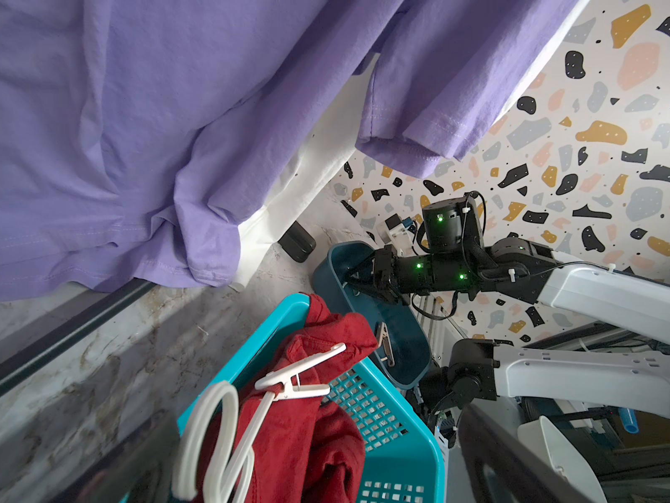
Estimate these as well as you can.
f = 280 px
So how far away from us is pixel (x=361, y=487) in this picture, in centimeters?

~34.0 centimeters

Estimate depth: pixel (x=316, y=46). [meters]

~0.232 meters

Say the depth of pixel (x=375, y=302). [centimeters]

~57.7 centimeters

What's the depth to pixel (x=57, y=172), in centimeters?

~23.4 centimeters

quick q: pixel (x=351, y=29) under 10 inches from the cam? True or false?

true

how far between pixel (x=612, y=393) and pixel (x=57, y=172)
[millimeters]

~670 millimeters

